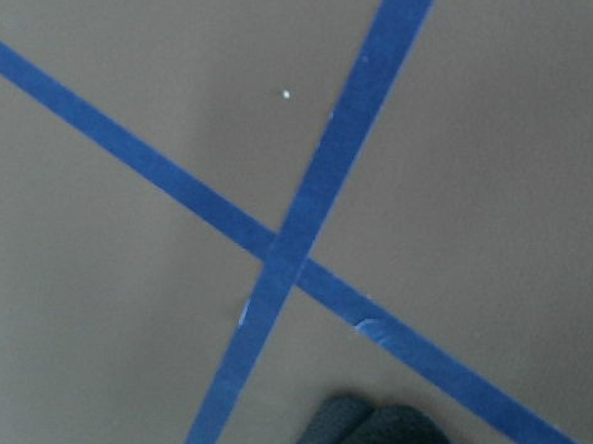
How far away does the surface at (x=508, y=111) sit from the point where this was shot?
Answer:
Around 4.7in
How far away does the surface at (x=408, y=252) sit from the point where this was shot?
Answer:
Around 5.5in
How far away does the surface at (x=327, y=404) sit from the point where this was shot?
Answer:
Around 6.6in
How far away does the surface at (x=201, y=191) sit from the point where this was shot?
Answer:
Around 6.5in
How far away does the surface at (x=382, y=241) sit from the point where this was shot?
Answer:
Around 5.6in
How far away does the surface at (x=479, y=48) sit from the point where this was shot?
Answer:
Around 4.6in
